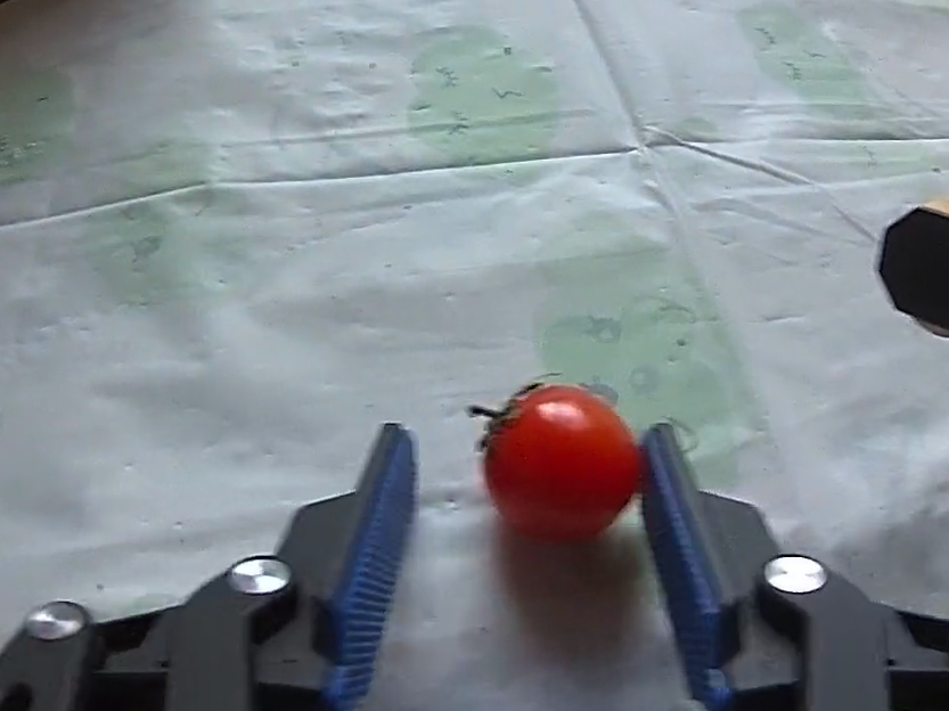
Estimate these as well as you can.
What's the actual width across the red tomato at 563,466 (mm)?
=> approximately 26 millimeters
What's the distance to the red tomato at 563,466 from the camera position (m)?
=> approximately 0.109 meters
